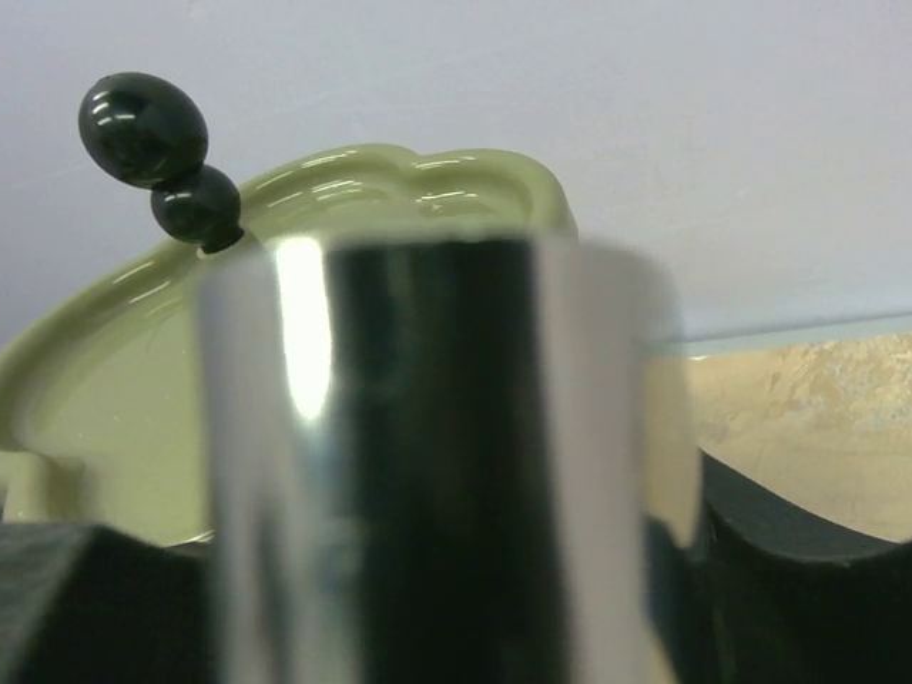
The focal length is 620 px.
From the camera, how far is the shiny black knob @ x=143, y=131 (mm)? Approximately 144 millimeters.
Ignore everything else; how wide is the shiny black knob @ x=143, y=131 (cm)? Approximately 2.3 centimeters.
